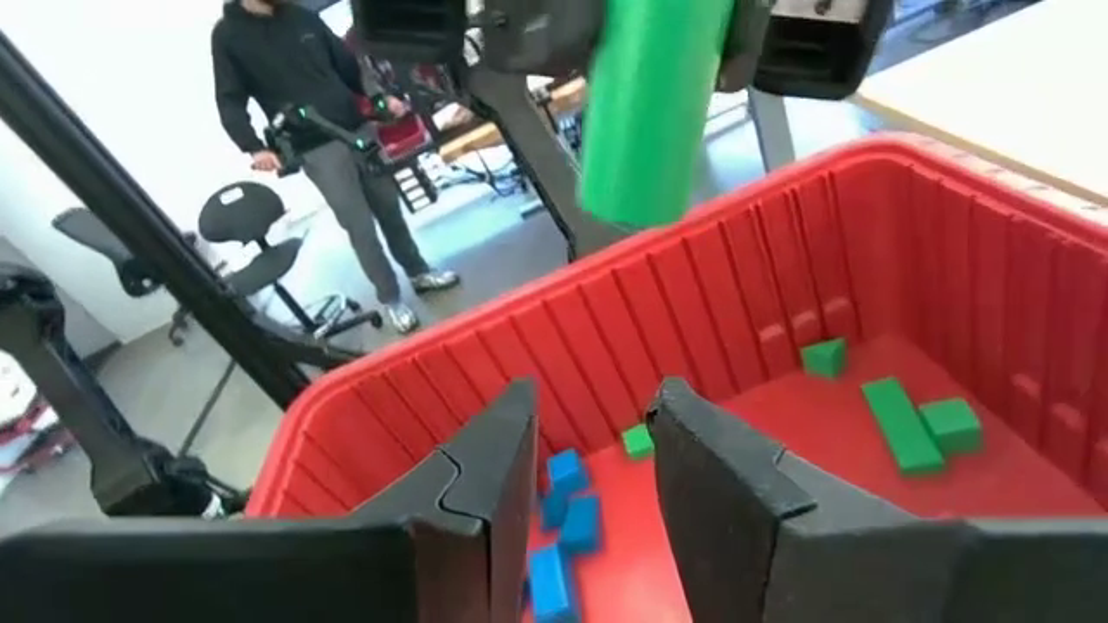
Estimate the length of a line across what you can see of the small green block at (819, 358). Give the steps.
Physical span ≈ 3.9 cm
Edges: (802, 358), (845, 358)
Span in the image = 845 - 802 = 43 px
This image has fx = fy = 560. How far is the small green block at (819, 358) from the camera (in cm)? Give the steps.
Distance from the camera = focal length * physical span / span in the image = 560 * 3.9 / 43 = 50.8 cm
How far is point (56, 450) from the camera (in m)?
3.229
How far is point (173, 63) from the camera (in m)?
3.245
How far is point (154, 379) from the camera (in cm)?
366.1
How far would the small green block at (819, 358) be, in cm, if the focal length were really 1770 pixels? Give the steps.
Distance from the camera = focal length * physical span / span in the image = 1770 * 3.9 / 43 = 160.5 cm
